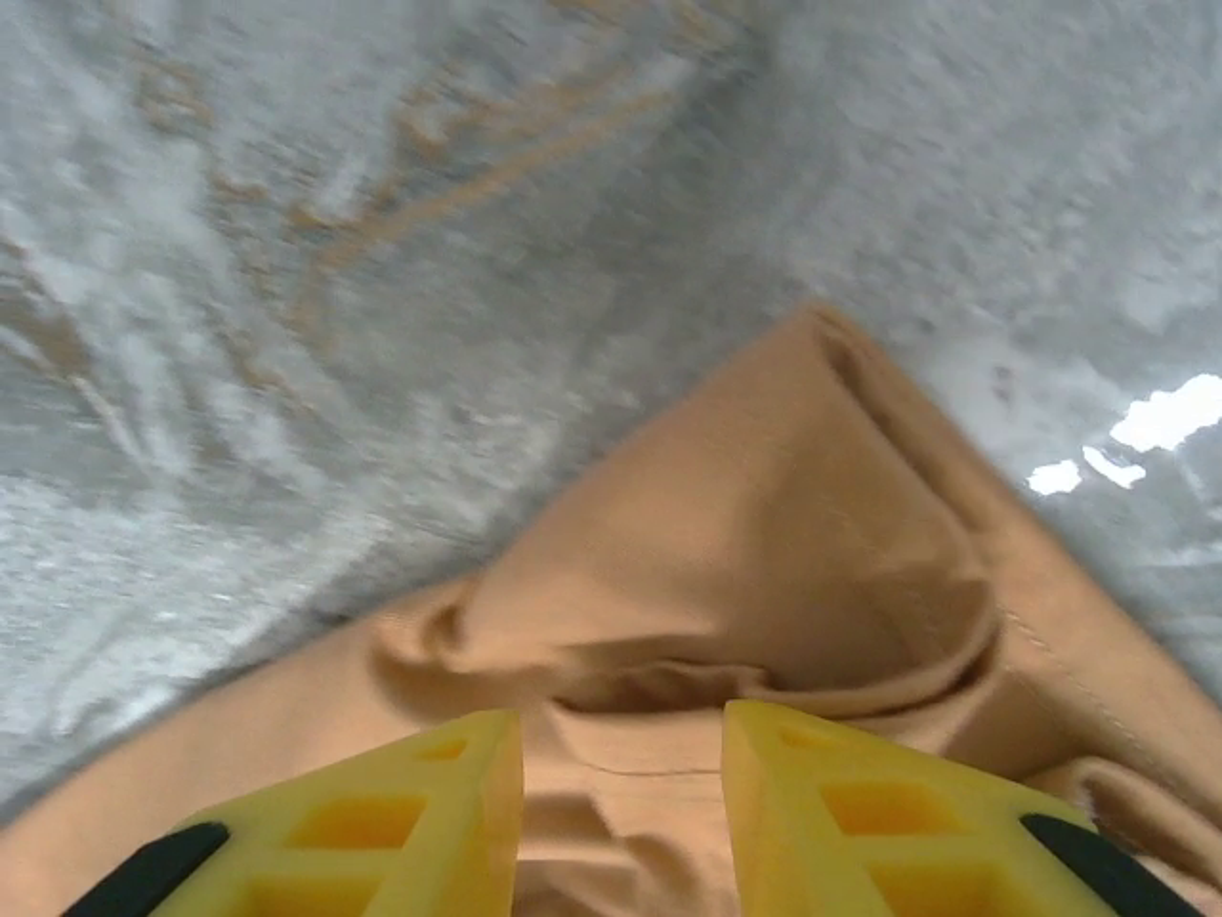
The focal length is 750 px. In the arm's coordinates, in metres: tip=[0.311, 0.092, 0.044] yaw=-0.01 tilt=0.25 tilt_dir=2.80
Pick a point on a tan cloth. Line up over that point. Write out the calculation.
Tan cloth: at (799, 543)
Going straight down, the gripper lands at: (653, 645)
Offset right in the picture ≈ 0.021 m
Offset up in the picture ≈ 0.018 m
Picture right, in the arm's axes = (cos(yaw), sin(yaw)) = (cos(-0.01), sin(-0.01)) = (1.000, -0.010)
Picture up, in the arm's axes = (-sin(yaw), cos(yaw)) = (0.010, 1.000)
Move = offset right · picture right + offset up · picture up = 0.021 · (1.000, -0.010) + 0.018 · (0.010, 1.000) = (0.021, 0.018) m
New position = tip + move = (0.311, 0.092) + (0.021, 0.018) = (0.332, 0.110) m
Distance to move = √(0.021² + 0.018²) = 0.028 m
Lined up before moving (within 0.02 m)? 0.028 ≥ 0.02, so no
